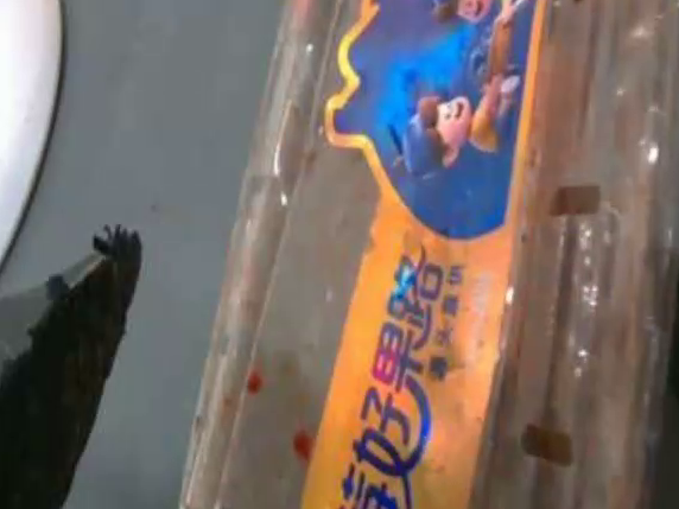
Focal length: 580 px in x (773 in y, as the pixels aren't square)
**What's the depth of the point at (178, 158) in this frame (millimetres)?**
The range from the camera to the point at (178, 158) is 219 millimeters.

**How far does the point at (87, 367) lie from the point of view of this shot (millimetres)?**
The depth of the point at (87, 367) is 100 millimeters.

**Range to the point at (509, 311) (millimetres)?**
Seen from the camera, the point at (509, 311) lies at a depth of 110 millimeters.

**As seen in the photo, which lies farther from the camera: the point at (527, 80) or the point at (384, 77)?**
Ranking the point at (527, 80) and the point at (384, 77) by depth, the farther comes out as the point at (384, 77).

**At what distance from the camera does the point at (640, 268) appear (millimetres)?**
In camera coordinates, the point at (640, 268) has a depth of 101 millimeters.

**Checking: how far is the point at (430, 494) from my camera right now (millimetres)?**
The point at (430, 494) sits 108 millimeters from the camera.

